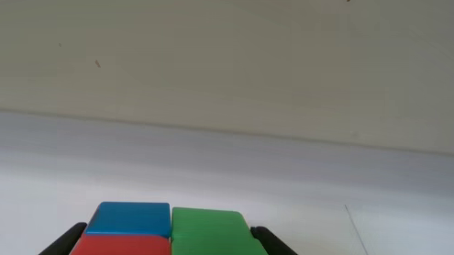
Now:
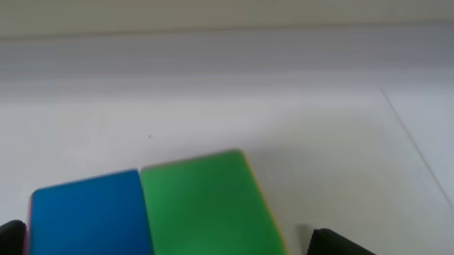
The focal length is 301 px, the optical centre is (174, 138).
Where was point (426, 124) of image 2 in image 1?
[379, 213]
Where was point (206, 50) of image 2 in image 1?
[190, 127]
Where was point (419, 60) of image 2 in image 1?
[375, 153]
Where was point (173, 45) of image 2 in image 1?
[161, 119]
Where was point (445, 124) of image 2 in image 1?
[395, 215]
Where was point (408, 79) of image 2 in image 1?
[365, 170]
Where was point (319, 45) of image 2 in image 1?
[290, 132]
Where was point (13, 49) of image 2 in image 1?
[14, 108]
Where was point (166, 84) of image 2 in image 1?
[150, 155]
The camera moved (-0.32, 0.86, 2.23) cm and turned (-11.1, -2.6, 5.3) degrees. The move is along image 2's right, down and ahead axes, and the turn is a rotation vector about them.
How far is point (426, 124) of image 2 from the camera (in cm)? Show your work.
In image 1: (379, 213)
Lens distortion: small
With the camera's turn undone = (379, 213) rotated by (11.1, 2.6, -5.3) degrees = (398, 135)
Disparity in x = 398 - 426 = -28 px
Pixels from centre = 398 - 174 = 224 px
Depth = (focal length * move right - pixels from centre * move ahead) / disparity = (301 * (-0.32) - 224 * 2.23) / (-28) = (-96.32 - 499.52) / (-28) = -595.84 / (-28) = 21.3 cm
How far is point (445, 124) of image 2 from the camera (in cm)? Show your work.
In image 1: (395, 215)
Lens distortion: small
With the camera's turn undone = (395, 215) rotated by (11.1, 2.6, -5.3) degrees = (415, 135)
Disparity in x = 415 - 445 = -30 px
Pixels from centre = 415 - 174 = 241 px
Depth = (focal length * move right - pixels from centre * move ahead) / disparity = (301 * (-0.32) - 241 * 2.23) / (-30) = (-96.32 - 537.43) / (-30) = -633.75 / (-30) = 21.1 cm
